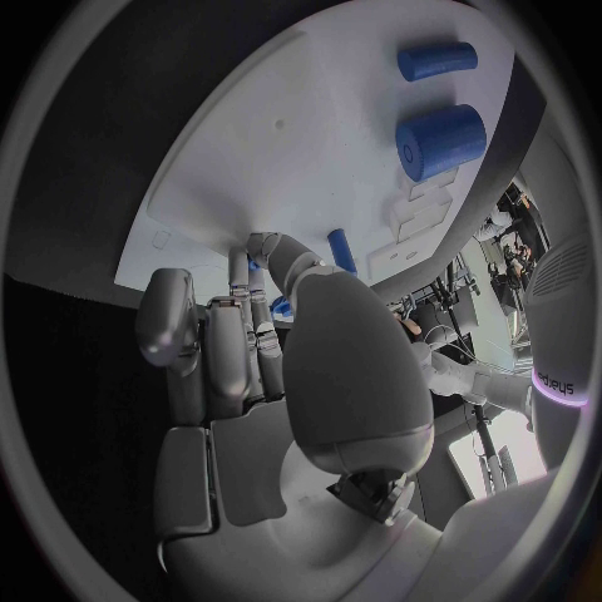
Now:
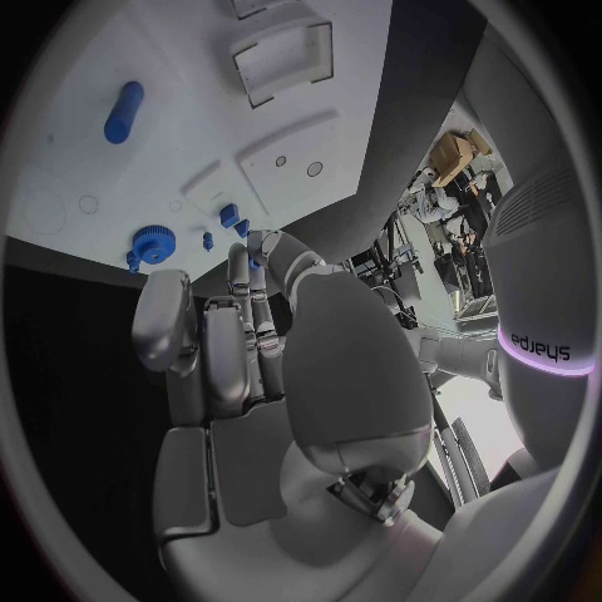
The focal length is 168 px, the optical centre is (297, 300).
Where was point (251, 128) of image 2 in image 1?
[383, 238]
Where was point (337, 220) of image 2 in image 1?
[413, 271]
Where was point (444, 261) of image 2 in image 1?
[499, 283]
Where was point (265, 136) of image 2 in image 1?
[389, 240]
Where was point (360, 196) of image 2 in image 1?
[433, 254]
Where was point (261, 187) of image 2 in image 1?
[375, 266]
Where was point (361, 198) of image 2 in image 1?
[434, 255]
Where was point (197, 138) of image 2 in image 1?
[351, 245]
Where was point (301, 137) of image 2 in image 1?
[409, 239]
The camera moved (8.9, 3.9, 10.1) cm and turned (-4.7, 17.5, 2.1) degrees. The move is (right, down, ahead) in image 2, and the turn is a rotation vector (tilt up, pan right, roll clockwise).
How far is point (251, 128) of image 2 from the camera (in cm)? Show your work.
In image 1: (383, 238)
Lens distortion: too large to triangulate
Estimated depth ≈ 12.1 cm
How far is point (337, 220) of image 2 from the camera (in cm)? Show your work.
In image 1: (413, 271)
Lens distortion: too large to triangulate
Estimated depth ≈ 36.3 cm
